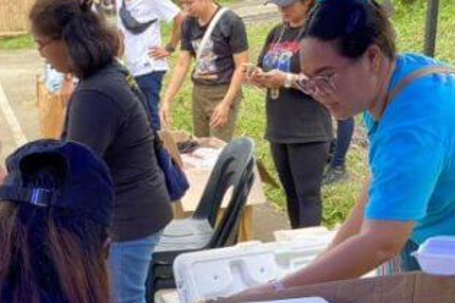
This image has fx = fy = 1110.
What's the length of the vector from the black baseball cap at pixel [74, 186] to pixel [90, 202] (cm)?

3.7

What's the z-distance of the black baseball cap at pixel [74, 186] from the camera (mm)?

1809

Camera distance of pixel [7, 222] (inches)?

69.2

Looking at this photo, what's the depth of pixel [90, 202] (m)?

1.817

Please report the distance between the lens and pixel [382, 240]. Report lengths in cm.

245.2

